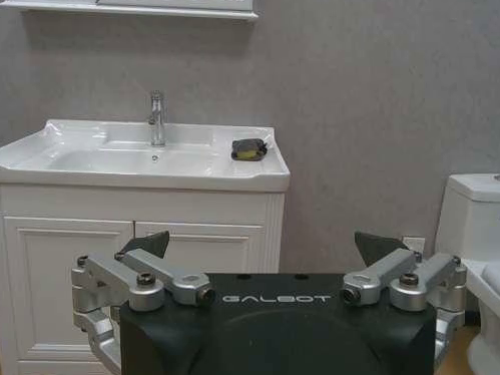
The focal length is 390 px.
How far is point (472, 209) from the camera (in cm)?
131.7
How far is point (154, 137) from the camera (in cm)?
134.6
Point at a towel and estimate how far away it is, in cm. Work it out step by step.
Pixel: (248, 149)
Edge pixels: (231, 149), (267, 149)
Size in pixels = 267 − 231 = 36 px
Actual size ≈ 11.2 cm
Distance = focal length × actual size ÷ size in pixels = 390 × 11.2 ÷ 36 = 121.3 cm
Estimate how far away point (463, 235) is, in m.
1.35
